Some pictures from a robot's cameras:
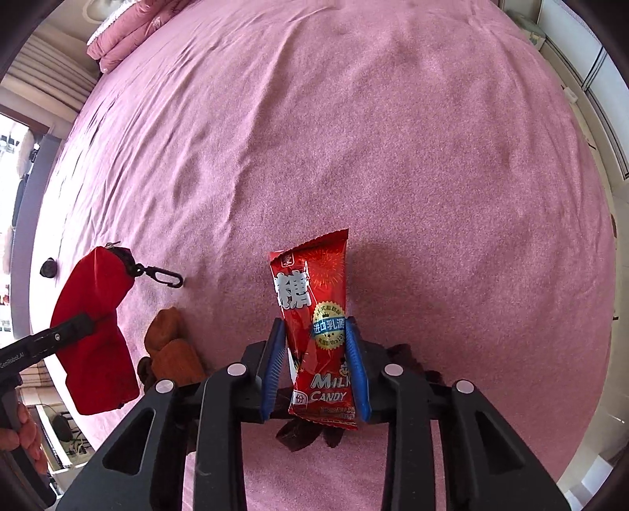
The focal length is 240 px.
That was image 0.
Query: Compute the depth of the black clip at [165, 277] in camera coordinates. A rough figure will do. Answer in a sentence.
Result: Along the camera's viewing axis, the black clip at [165, 277] is 197 millimeters out.
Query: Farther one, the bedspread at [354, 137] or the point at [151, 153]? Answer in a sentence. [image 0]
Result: Of the bedspread at [354, 137] and the point at [151, 153], the one sitting further away is the point at [151, 153].
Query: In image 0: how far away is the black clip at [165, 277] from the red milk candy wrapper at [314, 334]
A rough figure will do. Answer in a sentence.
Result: The actual distance between the red milk candy wrapper at [314, 334] and the black clip at [165, 277] is close to 164 millimeters.
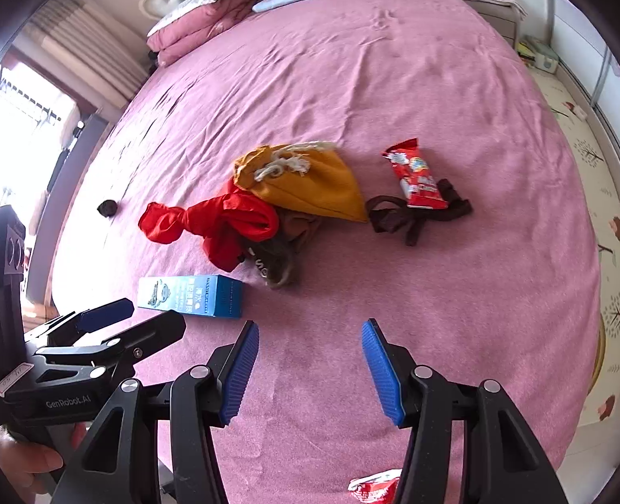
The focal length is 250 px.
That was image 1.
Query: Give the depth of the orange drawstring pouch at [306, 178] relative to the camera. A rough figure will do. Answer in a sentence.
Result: The orange drawstring pouch at [306, 178] has a depth from the camera of 234 millimeters.
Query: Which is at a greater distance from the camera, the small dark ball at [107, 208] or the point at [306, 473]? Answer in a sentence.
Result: Comparing the point at [306, 473] and the small dark ball at [107, 208], the more distant object is the small dark ball at [107, 208].
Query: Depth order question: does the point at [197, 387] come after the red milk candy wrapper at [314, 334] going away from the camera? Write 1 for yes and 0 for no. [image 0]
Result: 0
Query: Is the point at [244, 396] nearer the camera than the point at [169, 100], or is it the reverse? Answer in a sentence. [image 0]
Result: Weighing the point at [244, 396] against the point at [169, 100] for camera distance, the nearer is the point at [244, 396].
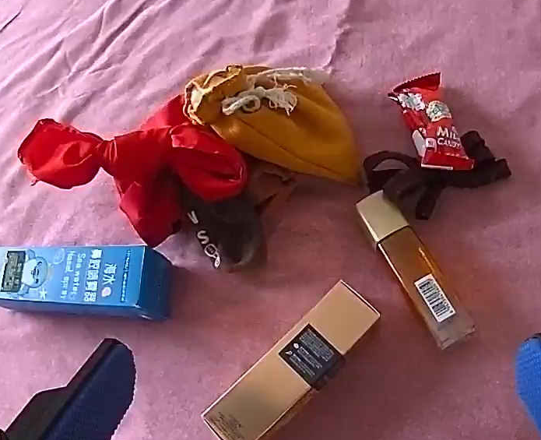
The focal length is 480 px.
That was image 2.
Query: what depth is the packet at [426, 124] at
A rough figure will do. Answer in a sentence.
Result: The packet at [426, 124] has a depth from the camera of 342 millimeters.
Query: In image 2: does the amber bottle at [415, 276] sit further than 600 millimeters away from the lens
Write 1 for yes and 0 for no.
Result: 0
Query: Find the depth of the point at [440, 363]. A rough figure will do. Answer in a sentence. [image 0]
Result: From the lens, the point at [440, 363] is about 124 millimeters away.
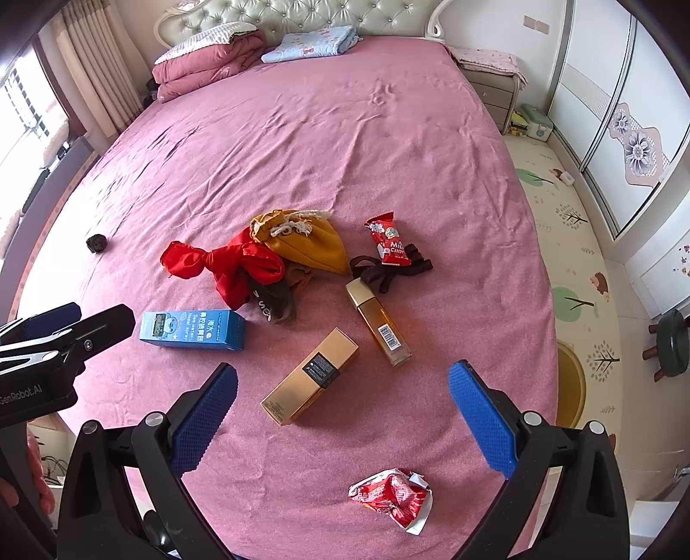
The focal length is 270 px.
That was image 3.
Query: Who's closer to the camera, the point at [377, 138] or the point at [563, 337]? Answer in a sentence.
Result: Weighing the point at [377, 138] against the point at [563, 337] for camera distance, the nearer is the point at [377, 138].
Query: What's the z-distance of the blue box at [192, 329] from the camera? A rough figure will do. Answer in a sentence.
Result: The distance from the camera to the blue box at [192, 329] is 308 millimeters.
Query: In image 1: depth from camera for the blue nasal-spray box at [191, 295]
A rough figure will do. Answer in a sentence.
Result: The camera is separated from the blue nasal-spray box at [191, 295] by 255 millimeters.
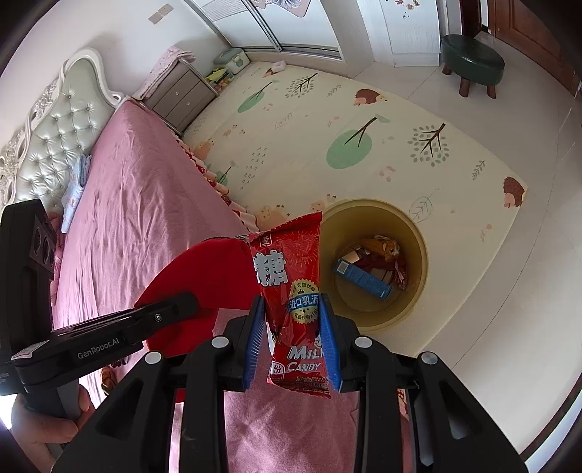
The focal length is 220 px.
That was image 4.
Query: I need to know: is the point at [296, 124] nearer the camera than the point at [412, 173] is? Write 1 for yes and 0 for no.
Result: 0
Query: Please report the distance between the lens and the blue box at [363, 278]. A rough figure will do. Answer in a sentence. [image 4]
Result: The picture puts the blue box at [363, 278] at a depth of 604 millimeters.
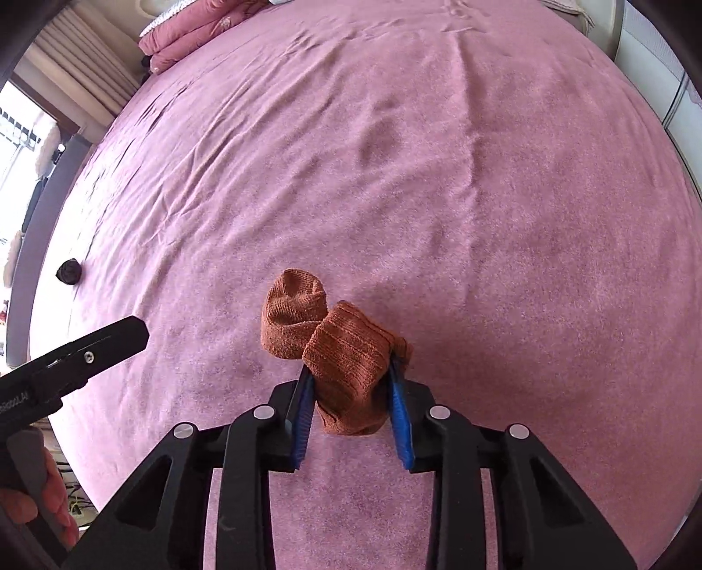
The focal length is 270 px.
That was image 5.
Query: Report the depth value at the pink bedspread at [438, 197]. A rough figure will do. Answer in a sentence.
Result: In this image, the depth of the pink bedspread at [438, 197] is roughly 162 millimeters.
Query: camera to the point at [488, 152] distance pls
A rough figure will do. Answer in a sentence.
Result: The point at [488, 152] is at a depth of 159 millimeters.
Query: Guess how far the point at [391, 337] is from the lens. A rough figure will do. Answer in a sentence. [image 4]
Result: Along the camera's viewing axis, the point at [391, 337] is 595 millimeters out.
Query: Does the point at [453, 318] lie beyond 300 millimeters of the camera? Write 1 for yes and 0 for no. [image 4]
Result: 1
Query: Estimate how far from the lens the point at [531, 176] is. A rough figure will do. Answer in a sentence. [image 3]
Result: The depth of the point at [531, 176] is 1113 millimeters.
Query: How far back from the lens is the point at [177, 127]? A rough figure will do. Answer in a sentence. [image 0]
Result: The estimated depth of the point at [177, 127] from the camera is 228 millimeters.
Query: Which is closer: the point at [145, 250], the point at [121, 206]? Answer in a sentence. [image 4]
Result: For the point at [145, 250] versus the point at [121, 206], closer to the camera is the point at [145, 250].
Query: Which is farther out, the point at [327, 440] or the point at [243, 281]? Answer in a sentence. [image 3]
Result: Ranking the point at [327, 440] and the point at [243, 281] by depth, the farther comes out as the point at [243, 281].
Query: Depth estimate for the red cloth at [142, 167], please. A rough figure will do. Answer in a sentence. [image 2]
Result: The camera is separated from the red cloth at [142, 167] by 317 millimeters.
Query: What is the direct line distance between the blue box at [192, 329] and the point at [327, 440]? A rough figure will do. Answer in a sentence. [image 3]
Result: The segment joining the blue box at [192, 329] and the point at [327, 440] has a length of 223 millimeters.
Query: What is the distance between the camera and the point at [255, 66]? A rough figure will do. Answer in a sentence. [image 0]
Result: The camera sees the point at [255, 66] at a depth of 201 millimeters.
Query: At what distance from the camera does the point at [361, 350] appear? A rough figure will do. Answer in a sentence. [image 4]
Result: The estimated depth of the point at [361, 350] from the camera is 73 millimeters.
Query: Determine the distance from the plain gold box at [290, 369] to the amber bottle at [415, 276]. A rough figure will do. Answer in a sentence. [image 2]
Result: The amber bottle at [415, 276] lies at a distance from the plain gold box at [290, 369] of about 100 millimeters.
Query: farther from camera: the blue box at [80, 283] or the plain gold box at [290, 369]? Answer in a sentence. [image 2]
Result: For the blue box at [80, 283] versus the plain gold box at [290, 369], the deeper object is the blue box.
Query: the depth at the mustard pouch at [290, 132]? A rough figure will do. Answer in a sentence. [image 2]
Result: The camera depth at the mustard pouch at [290, 132] is 334 millimeters.
